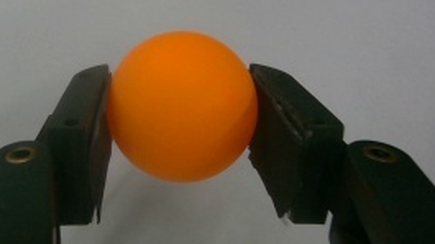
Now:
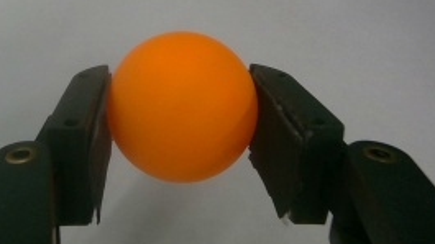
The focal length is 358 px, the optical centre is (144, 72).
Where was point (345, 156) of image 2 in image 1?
on the gripper
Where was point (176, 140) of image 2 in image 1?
moved
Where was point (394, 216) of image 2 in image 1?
on the gripper
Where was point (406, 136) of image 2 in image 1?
out of view
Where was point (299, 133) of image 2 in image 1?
on the gripper
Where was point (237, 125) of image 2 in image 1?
on the gripper
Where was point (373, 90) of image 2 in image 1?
out of view
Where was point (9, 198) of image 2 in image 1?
on the gripper
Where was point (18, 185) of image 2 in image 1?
on the gripper
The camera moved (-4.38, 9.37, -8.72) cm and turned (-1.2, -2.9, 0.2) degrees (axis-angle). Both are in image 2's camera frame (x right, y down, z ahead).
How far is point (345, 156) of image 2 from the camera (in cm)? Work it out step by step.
Same point in image 1: it moves with the camera, so can't triangulate
Depth ≈ 6.7 cm
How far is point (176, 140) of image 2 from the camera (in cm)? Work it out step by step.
Same point in image 1: it moved, so can't triangulate
Depth ≈ 7.3 cm
